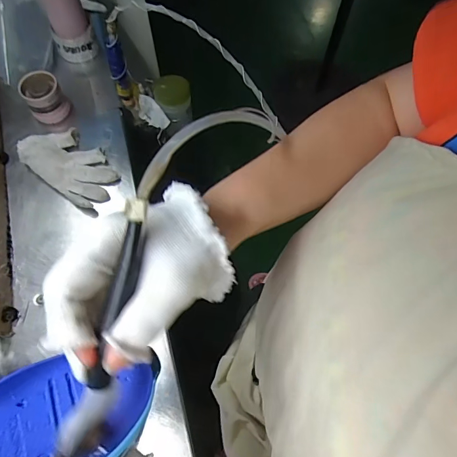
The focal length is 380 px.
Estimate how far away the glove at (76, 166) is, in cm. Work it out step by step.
Opposite edges: (27, 136), (109, 201)
True size: about 17.9 cm
Size in pixels = sqrt((109 - 27)^2 + (201 - 136)^2) = 105 px
Depth = focal length * true size / size in pixels = 380 * 17.9 / 105 = 64.8 cm
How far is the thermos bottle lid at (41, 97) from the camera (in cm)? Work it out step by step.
Opposite edges: (29, 72), (60, 122)
True size: about 10.7 cm
Size in pixels = sqrt((60 - 29)^2 + (122 - 72)^2) = 59 px
Depth = focal length * true size / size in pixels = 380 * 10.7 / 59 = 68.9 cm
